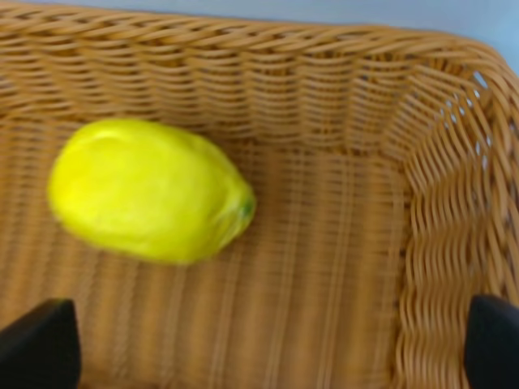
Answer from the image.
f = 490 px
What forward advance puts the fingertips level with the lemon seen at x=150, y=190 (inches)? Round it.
3
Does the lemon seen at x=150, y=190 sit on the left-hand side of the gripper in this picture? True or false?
true
